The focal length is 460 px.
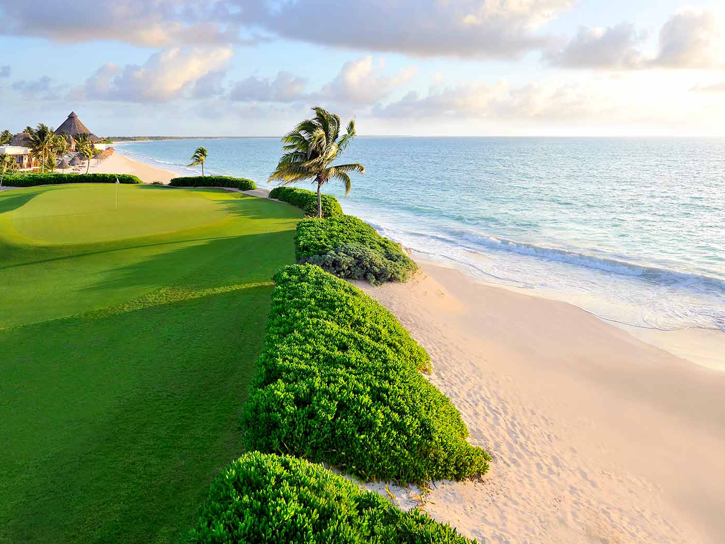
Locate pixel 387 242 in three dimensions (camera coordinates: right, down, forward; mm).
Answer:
(1122, -1348, 21061)

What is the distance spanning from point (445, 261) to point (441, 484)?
19938 mm

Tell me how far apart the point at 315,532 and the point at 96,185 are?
4334 centimetres

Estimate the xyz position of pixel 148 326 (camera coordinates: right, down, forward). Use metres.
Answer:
(-5.60, 1.42, 11.90)

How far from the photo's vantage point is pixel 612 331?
1716cm

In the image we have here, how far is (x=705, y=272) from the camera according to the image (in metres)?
24.6

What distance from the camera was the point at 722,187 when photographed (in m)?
59.2

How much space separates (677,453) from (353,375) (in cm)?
775

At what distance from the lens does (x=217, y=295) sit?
47.6 ft

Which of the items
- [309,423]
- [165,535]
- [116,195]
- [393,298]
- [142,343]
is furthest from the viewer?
[116,195]

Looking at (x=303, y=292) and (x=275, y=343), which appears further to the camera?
(x=303, y=292)

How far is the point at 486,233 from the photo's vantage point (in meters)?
34.6

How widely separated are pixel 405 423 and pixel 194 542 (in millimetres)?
3564

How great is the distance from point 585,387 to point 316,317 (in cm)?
799

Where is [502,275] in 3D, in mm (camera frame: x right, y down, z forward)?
(7287, 177, 24135)

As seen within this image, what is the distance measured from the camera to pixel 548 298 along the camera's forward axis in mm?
20467

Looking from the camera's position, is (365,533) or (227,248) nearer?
(365,533)

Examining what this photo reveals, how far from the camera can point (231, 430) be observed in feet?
25.5

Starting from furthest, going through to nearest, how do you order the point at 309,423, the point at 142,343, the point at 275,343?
1. the point at 142,343
2. the point at 275,343
3. the point at 309,423

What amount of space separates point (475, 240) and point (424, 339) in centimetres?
2024

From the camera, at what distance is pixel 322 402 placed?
7078mm

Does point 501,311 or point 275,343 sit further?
point 501,311

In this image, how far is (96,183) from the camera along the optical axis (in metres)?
45.7
